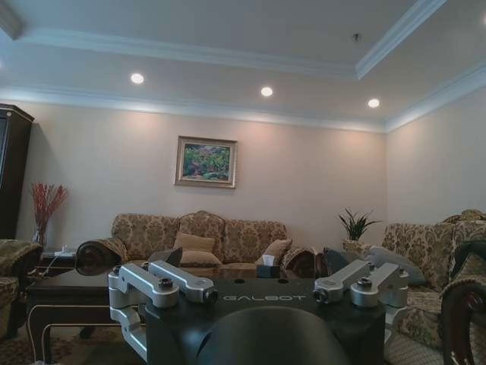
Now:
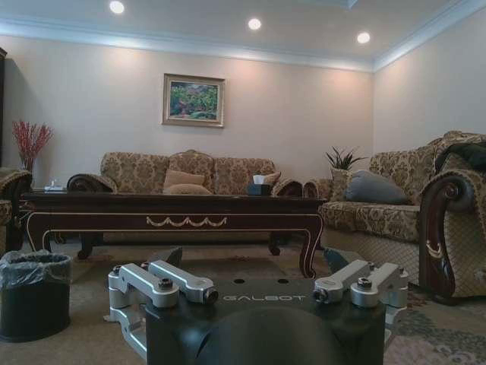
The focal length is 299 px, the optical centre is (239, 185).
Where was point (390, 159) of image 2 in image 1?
[406, 232]
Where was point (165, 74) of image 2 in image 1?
[179, 137]
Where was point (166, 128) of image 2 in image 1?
[179, 188]
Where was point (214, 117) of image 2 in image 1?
[226, 178]
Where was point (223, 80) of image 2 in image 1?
[236, 142]
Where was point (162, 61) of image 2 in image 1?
[178, 124]
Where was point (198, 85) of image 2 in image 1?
[211, 147]
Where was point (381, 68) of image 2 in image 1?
[393, 129]
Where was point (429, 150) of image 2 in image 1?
[447, 229]
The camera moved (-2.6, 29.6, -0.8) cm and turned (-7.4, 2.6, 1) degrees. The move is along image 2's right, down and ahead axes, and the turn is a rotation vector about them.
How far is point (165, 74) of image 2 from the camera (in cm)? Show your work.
Match in image 1: (179, 137)
Lens distortion: small
With the camera's turn undone = (179, 137) rotated by (7.4, -2.6, -1) degrees = (161, 97)
Parallax in y = 97 - 74 = 23 px
Pixels from centre = 97 - 185 = -88 px
Depth = (focal length · move down - pixels from centre · move ahead) / parallax = (299 · 29.6 - (-88) · (-0.8)) / 23 = (8850.4 - 70.4) / 23 = 8780 / 23 = 381.7 cm
